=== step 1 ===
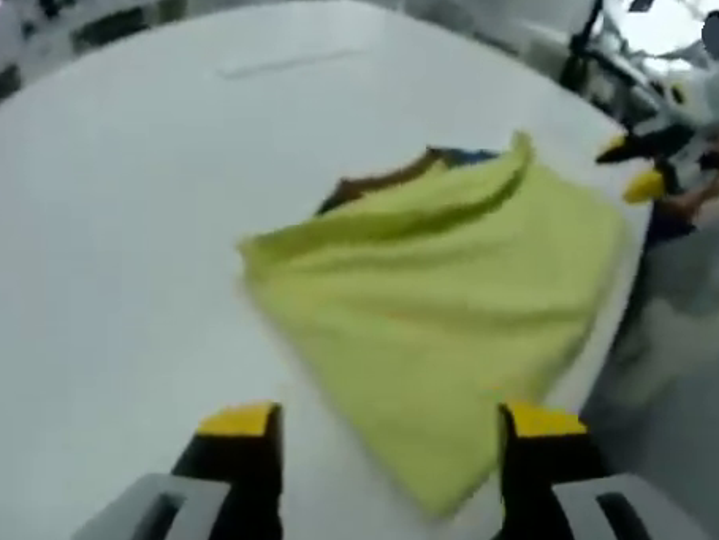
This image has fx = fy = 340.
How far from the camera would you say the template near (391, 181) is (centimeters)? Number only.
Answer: 29.8
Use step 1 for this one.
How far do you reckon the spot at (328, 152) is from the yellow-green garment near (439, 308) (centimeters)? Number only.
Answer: 19.2
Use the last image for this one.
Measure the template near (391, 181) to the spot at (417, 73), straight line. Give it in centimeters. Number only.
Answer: 32.9
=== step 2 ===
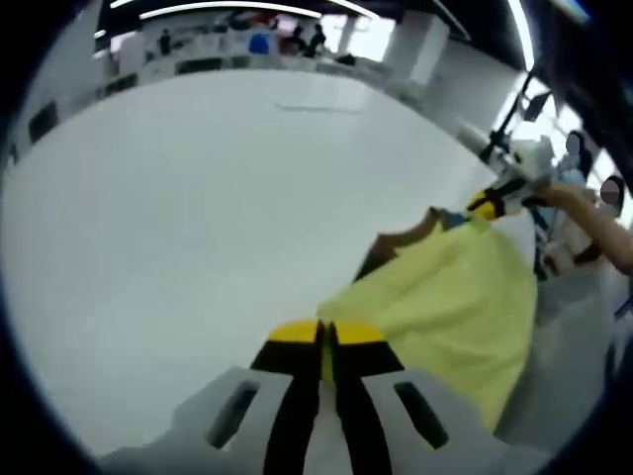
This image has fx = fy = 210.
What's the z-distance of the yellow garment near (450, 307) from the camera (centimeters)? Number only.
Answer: 15.5
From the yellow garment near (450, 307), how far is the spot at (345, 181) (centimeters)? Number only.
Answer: 18.4
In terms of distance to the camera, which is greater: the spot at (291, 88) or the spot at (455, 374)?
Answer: spot at (291, 88)
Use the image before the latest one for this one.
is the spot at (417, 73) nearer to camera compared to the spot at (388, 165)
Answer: no
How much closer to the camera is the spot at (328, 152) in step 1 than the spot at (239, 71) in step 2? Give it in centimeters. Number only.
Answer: 29.8
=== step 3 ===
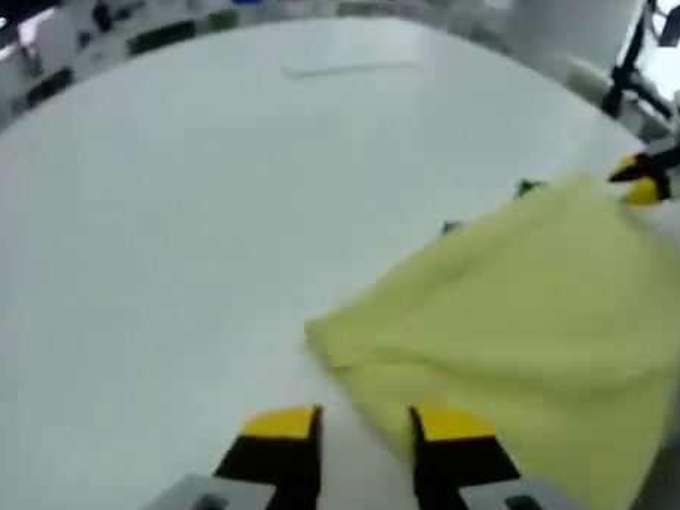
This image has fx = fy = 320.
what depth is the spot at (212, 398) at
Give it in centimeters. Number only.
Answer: 13.7
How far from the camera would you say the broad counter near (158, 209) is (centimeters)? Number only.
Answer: 22.3
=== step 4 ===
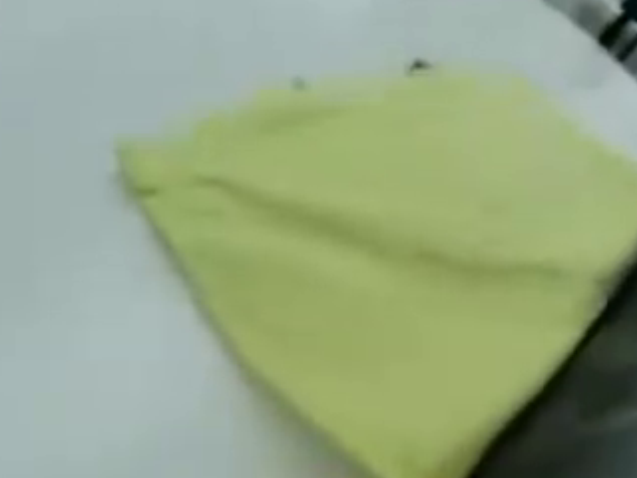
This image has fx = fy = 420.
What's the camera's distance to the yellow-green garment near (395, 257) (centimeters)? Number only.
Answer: 19.9
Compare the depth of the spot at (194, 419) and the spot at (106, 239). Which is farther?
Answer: spot at (106, 239)
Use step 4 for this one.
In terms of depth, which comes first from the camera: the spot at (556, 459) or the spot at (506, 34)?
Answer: spot at (556, 459)
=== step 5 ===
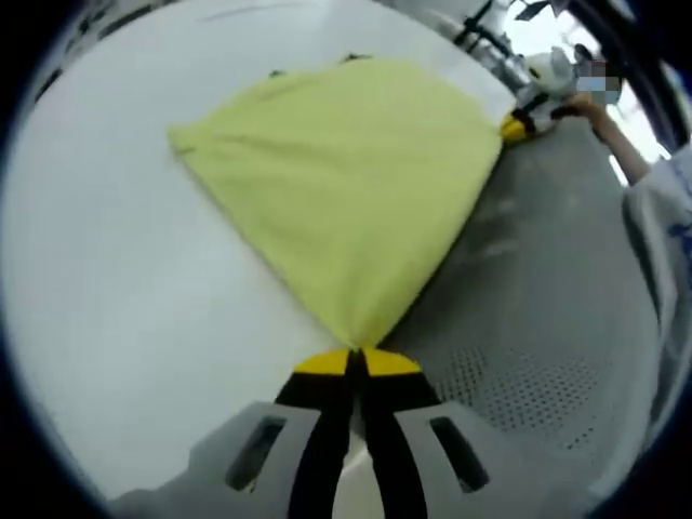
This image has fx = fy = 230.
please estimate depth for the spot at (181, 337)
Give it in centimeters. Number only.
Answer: 9.4
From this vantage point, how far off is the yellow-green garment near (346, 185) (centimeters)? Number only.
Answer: 15.0
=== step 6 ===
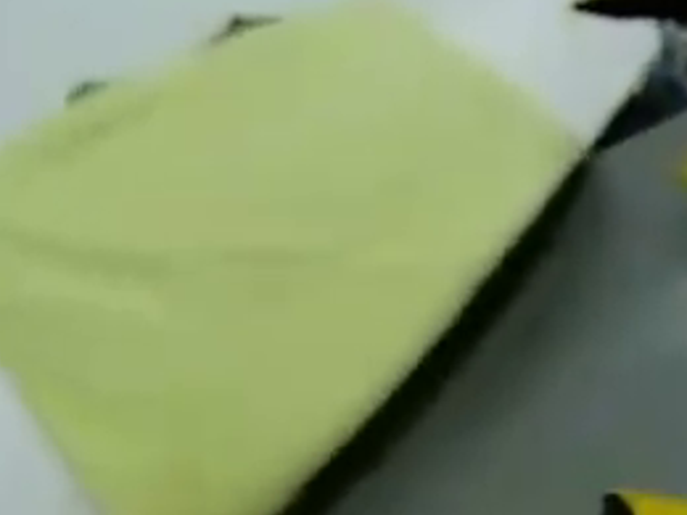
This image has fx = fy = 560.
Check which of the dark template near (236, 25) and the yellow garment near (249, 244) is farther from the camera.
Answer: dark template
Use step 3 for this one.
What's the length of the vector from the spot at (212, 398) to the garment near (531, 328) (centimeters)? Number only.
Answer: 18.4
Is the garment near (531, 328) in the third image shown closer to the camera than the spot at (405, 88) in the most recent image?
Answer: yes
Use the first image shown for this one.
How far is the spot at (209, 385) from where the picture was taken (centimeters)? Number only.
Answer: 17.5
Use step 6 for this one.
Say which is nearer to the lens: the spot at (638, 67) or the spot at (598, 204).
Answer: spot at (598, 204)
